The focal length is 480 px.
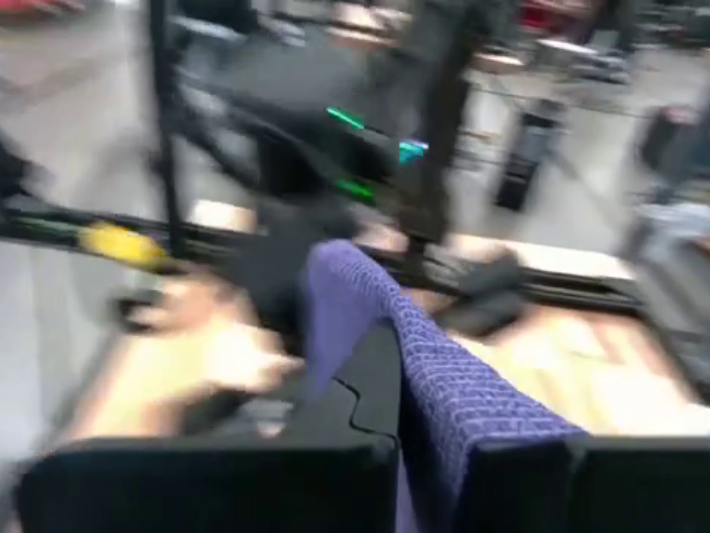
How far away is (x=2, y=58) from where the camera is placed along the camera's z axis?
132.68 inches

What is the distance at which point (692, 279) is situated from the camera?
1649mm

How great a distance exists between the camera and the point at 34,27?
4211mm

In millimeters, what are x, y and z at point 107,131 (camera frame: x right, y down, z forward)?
(-1391, -760, 2657)

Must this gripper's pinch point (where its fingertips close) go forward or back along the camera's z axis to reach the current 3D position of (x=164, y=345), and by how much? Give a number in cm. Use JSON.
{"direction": "forward", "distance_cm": 46.2}

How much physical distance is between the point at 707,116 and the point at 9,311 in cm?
246.5

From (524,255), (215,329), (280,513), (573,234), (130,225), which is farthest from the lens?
(573,234)

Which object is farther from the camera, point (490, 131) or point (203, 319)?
point (490, 131)

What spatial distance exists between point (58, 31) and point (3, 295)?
12.421 ft

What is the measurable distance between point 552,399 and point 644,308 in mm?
289

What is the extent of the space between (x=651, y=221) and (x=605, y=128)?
114.67 inches

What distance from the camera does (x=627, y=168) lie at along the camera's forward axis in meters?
3.48

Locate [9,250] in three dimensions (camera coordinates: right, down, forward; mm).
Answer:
(-1268, -57, 1732)

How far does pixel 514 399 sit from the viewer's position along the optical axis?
6.9 cm

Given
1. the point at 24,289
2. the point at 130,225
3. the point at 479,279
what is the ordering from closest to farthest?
the point at 479,279 < the point at 130,225 < the point at 24,289

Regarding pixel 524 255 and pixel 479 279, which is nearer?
pixel 479 279

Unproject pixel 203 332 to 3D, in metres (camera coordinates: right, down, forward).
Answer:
(-0.190, 0.082, 0.599)

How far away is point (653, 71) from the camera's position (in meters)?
4.69

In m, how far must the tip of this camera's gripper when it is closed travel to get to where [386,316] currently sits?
0.008

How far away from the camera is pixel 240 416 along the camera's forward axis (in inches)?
9.69

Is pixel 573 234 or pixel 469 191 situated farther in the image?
pixel 469 191

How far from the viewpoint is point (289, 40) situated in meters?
0.23

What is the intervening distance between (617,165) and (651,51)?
1.95m

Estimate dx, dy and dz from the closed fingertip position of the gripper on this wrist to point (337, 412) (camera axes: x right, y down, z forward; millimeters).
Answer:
(-12, 2, -45)

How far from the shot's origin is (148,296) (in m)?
0.63

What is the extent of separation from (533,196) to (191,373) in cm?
248.1

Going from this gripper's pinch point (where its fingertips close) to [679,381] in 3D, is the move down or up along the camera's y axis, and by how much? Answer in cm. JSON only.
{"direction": "down", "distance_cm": 13.8}
